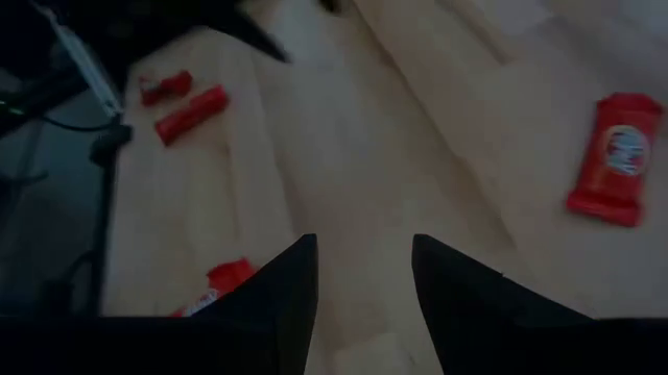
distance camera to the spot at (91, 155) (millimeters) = 420
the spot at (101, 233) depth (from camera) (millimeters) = 343
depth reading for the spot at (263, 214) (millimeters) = 287
